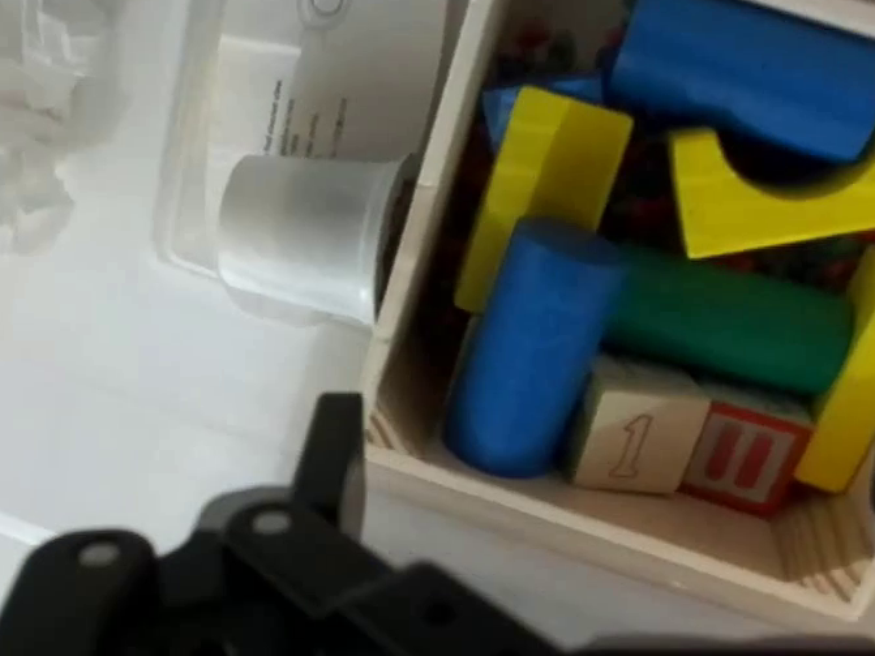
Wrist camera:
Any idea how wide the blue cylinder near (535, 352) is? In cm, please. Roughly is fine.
3 cm
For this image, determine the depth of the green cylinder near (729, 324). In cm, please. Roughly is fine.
24 cm
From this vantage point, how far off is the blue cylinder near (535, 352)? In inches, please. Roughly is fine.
9 in
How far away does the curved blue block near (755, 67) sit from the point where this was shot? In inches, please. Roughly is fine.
9 in
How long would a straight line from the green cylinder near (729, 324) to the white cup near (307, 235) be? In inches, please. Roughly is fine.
4 in
